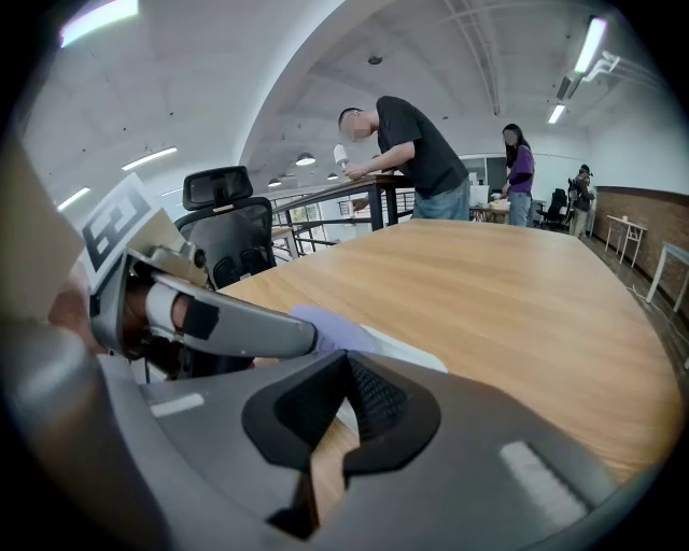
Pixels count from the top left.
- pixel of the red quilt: Red quilt not visible.
- closest to lens, pixel [240, 174] or pixel [243, 290]: Pixel [243, 290].
- pixel [423, 304] camera distance: 209 mm.
- black office chair pixel: [220, 231]
